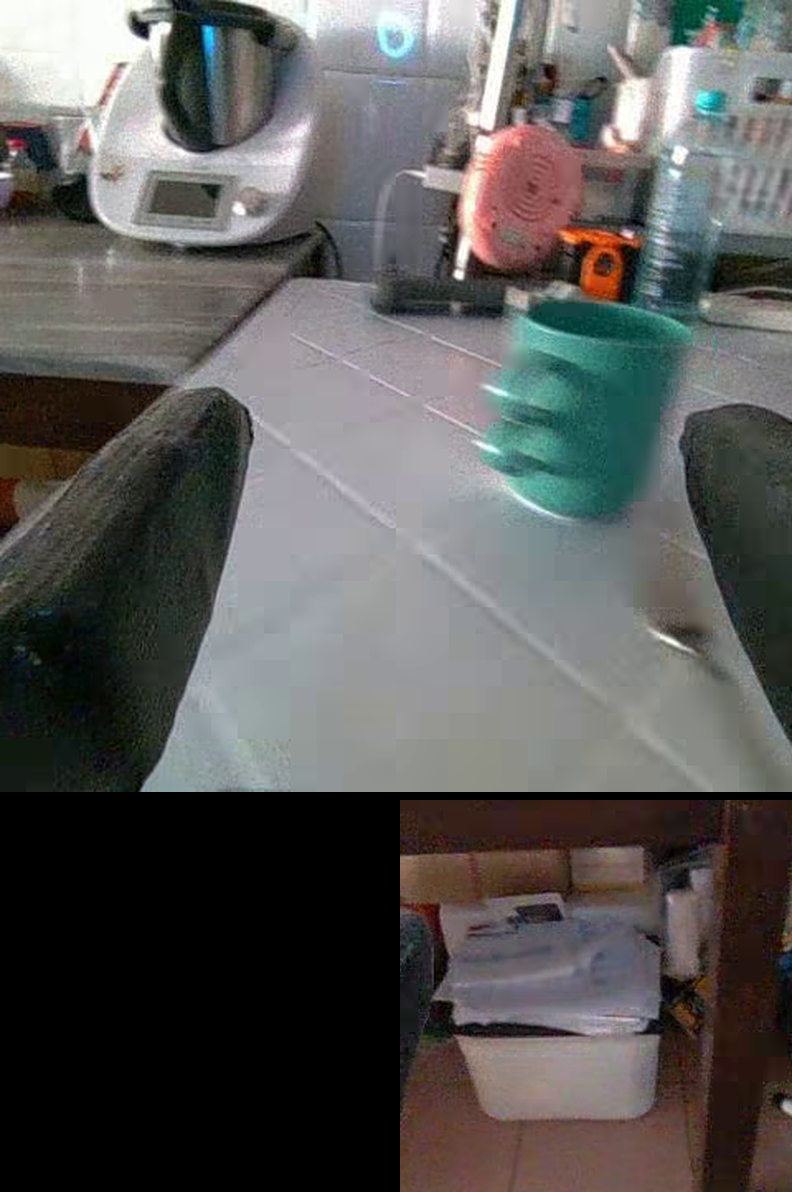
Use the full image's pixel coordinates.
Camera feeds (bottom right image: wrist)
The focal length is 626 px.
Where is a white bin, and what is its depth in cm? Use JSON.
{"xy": [559, 1072], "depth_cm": 95.3}
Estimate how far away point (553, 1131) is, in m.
0.991
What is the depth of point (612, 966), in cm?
92.8
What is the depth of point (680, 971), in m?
0.993
